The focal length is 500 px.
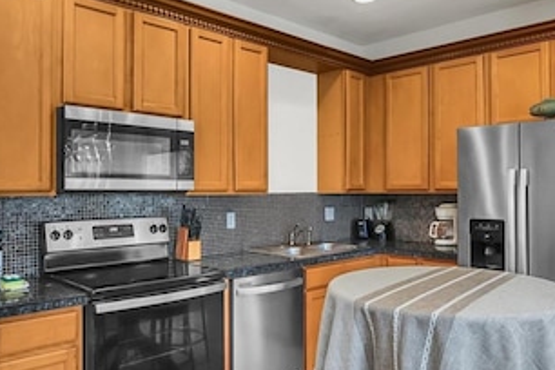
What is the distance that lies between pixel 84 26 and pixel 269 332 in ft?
6.82

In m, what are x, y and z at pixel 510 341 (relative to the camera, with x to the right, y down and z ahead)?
(0.72, 0.48, 1.53)

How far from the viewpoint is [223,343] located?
9.40ft

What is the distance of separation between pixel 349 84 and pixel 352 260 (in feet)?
5.12

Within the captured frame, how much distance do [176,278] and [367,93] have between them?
2663 millimetres

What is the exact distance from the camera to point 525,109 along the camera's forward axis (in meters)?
3.52

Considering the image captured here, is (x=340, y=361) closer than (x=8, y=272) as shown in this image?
Yes

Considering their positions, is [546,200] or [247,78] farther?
[247,78]

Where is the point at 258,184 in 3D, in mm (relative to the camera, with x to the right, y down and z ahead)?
(-134, -7, 3577)

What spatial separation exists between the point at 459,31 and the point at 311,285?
2453 millimetres

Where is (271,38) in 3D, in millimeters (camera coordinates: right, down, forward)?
(-44, -1060, 3623)

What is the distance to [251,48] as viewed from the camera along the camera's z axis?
11.5 ft

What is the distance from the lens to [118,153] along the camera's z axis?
2.77 m

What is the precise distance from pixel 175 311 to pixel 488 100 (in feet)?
8.85

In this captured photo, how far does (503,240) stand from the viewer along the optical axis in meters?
3.08

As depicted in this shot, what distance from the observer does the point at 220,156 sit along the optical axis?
3.34 metres

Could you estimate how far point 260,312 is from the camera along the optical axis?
3079 millimetres

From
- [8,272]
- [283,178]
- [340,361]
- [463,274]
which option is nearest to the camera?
[340,361]

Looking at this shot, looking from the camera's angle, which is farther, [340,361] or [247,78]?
[247,78]

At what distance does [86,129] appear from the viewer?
263cm

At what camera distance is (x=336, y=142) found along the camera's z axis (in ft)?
14.0

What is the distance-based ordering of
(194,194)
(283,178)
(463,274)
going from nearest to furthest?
1. (463,274)
2. (194,194)
3. (283,178)

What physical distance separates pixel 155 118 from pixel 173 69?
361mm
